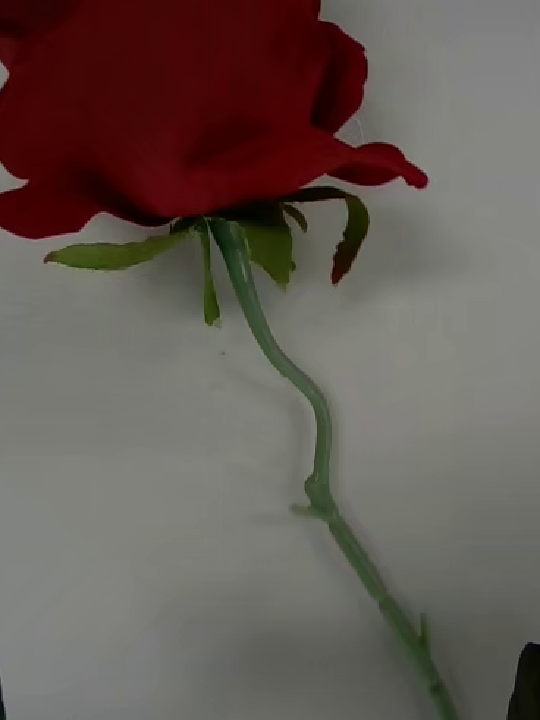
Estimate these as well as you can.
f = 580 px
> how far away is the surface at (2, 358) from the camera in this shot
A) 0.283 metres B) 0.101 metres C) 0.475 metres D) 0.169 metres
D
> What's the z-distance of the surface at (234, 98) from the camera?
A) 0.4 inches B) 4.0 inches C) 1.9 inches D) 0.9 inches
B
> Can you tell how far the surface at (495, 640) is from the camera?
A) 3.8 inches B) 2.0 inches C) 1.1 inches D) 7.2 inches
D
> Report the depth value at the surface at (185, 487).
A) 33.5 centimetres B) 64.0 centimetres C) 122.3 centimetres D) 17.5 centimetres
D
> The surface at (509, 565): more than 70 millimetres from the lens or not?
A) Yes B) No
A
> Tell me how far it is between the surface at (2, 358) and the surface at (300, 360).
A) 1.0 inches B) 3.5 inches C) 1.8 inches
B
